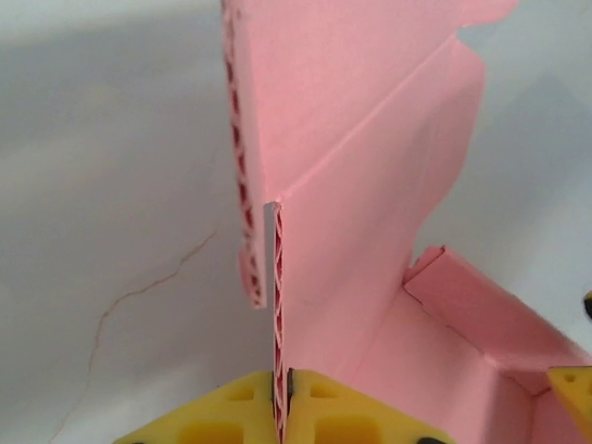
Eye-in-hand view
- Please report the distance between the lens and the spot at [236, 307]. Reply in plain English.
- The camera is separated from the spot at [236, 307] by 21.5 centimetres.
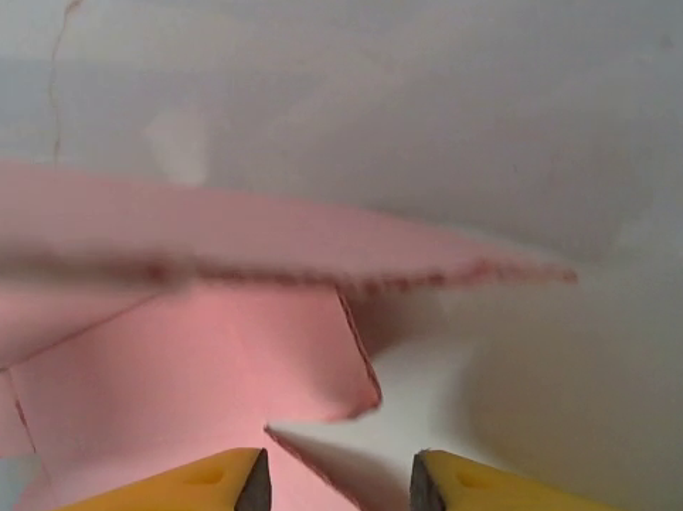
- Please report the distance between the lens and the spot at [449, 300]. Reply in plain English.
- The camera is separated from the spot at [449, 300] by 9.4 centimetres.
